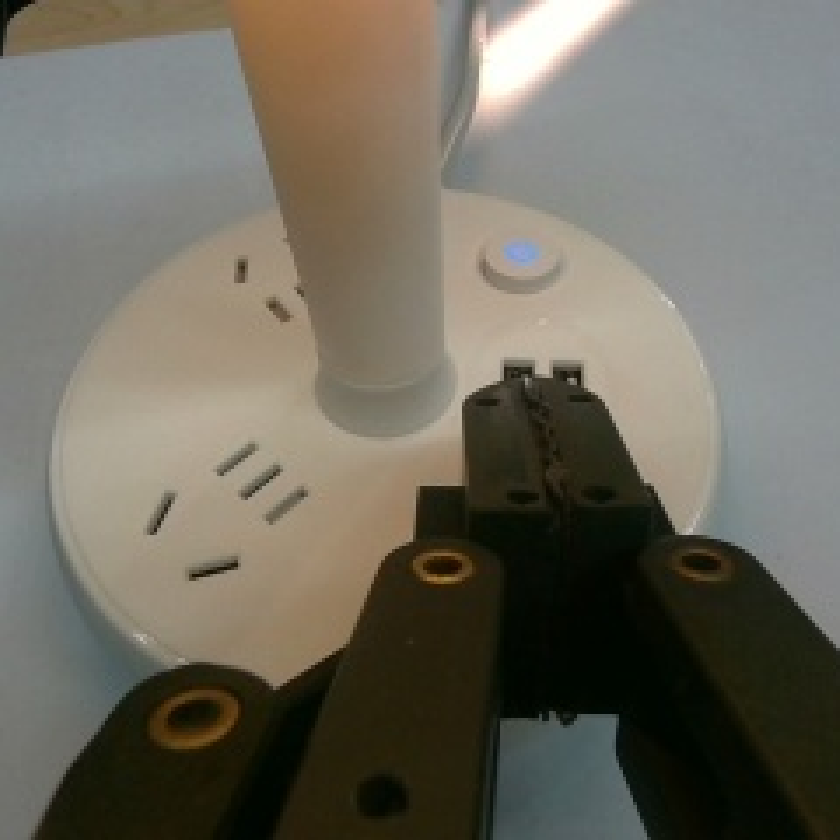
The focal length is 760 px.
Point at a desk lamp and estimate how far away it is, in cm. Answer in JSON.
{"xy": [257, 432], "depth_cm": 12.9}
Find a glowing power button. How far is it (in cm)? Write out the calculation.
Location: (519, 257)
Endpoints: (484, 264), (558, 264)
Apparent size = 558 − 484 = 74 px
True size ≈ 1.4 cm
Distance from the camera = focal length × true size ÷ apparent size = 760 × 1.4 ÷ 74 = 14.4 cm
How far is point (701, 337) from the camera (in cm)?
18.1
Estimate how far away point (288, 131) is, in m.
0.086
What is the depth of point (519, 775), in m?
0.123
